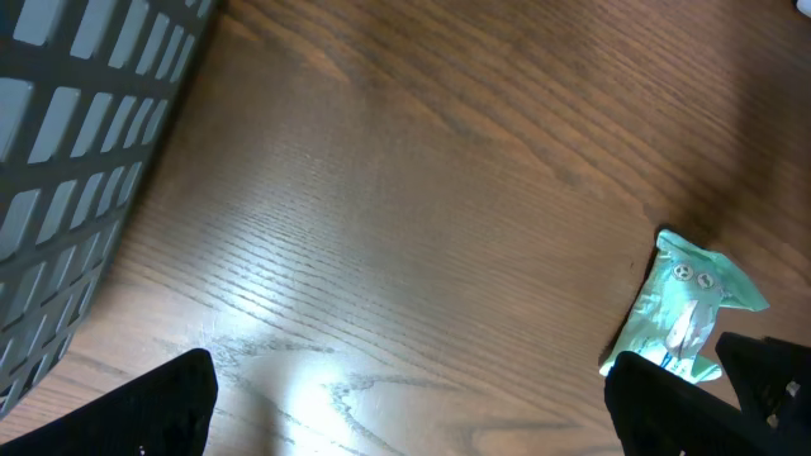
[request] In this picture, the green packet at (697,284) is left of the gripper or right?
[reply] Going by the photo, right.
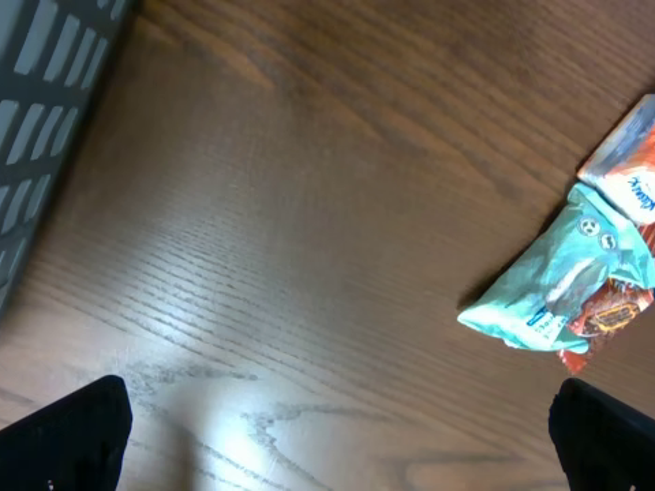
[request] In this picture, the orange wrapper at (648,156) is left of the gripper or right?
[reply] Going by the photo, right.
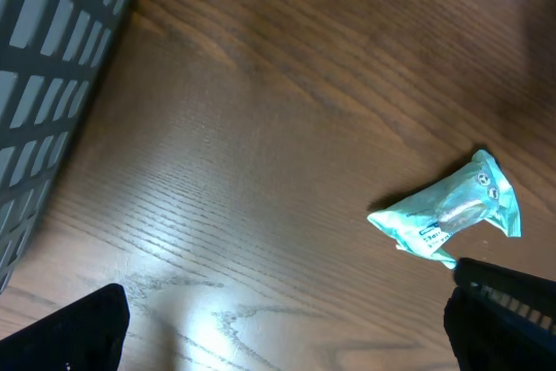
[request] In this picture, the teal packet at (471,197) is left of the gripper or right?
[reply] Going by the photo, right.
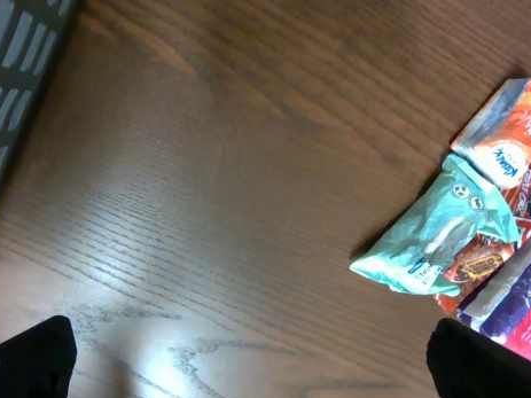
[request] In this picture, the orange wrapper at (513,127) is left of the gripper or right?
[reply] Going by the photo, right.
